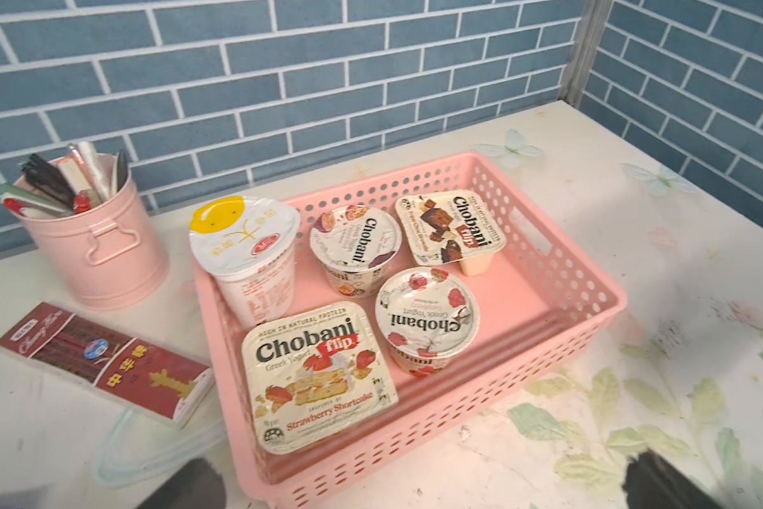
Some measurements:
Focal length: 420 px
whats the distance to the pink pen holder near (104, 250) from the gripper fingers
Tell me briefly.
It measures 16.3 inches.

Which way is the pink basket near (547, 297) from the gripper, left or right? Tell me briefly.
My answer: right.

In the direction the gripper is pointing, how far off is the pink basket near (547, 297)? Tell me briefly.
Still 12.4 inches.

